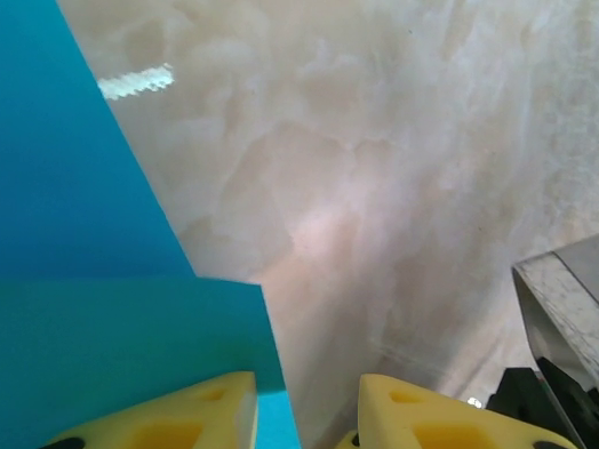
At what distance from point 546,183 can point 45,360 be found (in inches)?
10.74

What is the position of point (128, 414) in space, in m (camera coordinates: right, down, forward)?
(-0.027, 0.030, 0.071)

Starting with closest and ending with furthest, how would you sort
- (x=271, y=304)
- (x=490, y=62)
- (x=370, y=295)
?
1. (x=271, y=304)
2. (x=370, y=295)
3. (x=490, y=62)

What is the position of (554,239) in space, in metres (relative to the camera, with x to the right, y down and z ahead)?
(0.171, 0.010, 0.297)

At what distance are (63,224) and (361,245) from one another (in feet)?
0.297

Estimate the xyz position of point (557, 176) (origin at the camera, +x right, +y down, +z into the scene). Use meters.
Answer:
(0.159, -0.030, 0.274)

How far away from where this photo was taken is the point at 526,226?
0.251 m

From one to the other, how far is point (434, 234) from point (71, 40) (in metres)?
0.142

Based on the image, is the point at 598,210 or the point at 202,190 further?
the point at 598,210

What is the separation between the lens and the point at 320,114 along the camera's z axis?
121mm

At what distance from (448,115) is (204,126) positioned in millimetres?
107

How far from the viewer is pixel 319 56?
4.61 inches

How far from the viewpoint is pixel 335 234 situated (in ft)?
0.442

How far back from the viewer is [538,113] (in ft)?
0.770

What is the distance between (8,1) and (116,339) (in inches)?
2.21

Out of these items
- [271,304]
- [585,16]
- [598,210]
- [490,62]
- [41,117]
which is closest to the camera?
[41,117]

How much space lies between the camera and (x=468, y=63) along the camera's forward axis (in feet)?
0.564

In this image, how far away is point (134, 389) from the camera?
0.081 meters

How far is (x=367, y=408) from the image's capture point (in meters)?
0.082

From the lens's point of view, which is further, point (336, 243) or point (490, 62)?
point (490, 62)

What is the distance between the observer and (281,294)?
12.3 centimetres

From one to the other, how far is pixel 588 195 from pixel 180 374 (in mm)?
354

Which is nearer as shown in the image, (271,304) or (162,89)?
(162,89)
